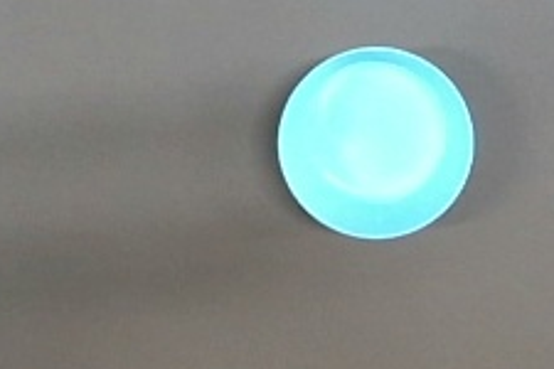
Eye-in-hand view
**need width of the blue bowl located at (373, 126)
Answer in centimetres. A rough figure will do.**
12 cm

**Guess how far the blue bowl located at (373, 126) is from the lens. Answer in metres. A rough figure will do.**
0.62 m

